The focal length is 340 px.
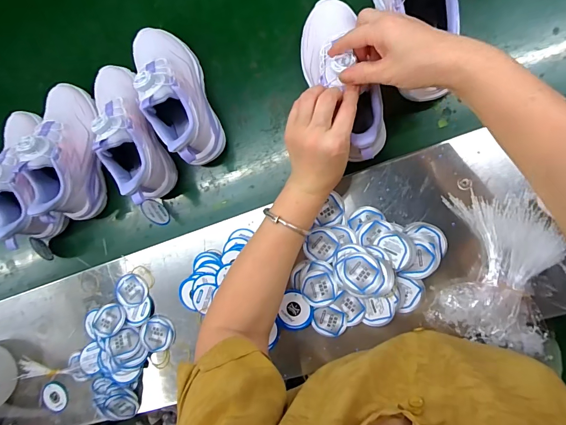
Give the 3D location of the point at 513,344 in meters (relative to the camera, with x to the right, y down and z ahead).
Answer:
(0.259, 0.148, 0.382)

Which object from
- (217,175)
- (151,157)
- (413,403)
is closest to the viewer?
(413,403)

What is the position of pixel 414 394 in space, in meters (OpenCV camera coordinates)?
(0.127, 0.176, 0.328)

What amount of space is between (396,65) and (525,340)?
0.331 meters

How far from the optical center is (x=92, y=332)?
0.502m

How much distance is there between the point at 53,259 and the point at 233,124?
371 mm

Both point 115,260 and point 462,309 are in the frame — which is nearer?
point 462,309

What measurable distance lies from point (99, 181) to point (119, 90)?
143 mm

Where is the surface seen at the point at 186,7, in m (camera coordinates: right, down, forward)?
(-0.146, -0.309, 0.512)

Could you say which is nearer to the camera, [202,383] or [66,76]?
[202,383]

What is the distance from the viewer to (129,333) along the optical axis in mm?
487

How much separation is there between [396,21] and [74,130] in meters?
0.456

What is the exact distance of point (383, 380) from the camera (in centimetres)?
32.9

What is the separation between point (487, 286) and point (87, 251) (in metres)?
0.565

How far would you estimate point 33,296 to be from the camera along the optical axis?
0.528m

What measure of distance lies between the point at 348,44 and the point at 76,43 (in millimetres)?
464

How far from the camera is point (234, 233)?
47.7 cm

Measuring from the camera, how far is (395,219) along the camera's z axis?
1.412ft

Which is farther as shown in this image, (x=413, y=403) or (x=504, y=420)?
(x=413, y=403)

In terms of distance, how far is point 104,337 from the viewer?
1.580 ft

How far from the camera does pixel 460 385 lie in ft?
0.963

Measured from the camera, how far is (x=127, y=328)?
1.600 ft

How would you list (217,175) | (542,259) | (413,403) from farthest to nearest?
(217,175) > (542,259) > (413,403)
